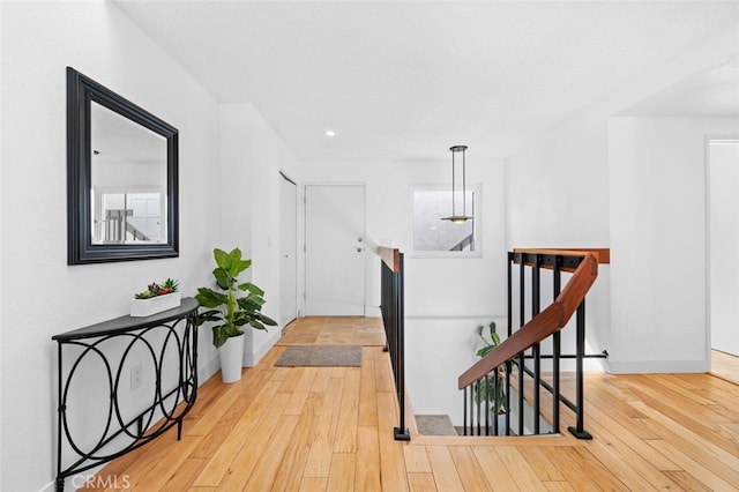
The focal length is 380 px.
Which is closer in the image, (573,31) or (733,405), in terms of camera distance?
(573,31)

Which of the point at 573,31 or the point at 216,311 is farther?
the point at 216,311

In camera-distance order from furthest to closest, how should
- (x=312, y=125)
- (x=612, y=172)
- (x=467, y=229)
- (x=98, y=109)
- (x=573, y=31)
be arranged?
(x=467, y=229)
(x=312, y=125)
(x=612, y=172)
(x=573, y=31)
(x=98, y=109)

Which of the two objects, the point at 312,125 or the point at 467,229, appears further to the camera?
the point at 467,229

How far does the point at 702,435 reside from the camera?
2086mm

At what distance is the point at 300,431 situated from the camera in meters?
2.15

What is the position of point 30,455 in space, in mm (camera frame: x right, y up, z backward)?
(-1297, -802, -1445)

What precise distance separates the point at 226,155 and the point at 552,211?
333cm

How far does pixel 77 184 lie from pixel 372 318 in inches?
163

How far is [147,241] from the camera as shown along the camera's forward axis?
7.11 feet

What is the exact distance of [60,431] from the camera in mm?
1540

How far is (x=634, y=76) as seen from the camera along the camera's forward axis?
106 inches

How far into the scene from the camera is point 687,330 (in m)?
3.16

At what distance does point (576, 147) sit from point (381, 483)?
133 inches

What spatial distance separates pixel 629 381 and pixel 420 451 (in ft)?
6.90

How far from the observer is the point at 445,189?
557cm

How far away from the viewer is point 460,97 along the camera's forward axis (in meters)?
3.08

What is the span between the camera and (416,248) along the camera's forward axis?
5.55m

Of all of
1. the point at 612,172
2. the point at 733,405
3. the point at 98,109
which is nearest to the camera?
the point at 98,109

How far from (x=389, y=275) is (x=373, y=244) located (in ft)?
7.69

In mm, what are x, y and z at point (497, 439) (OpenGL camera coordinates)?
(678, -1027, -2006)

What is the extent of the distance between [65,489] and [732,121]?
5.08m

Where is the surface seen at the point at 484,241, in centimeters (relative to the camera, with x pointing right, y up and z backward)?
(169, 6, -555)
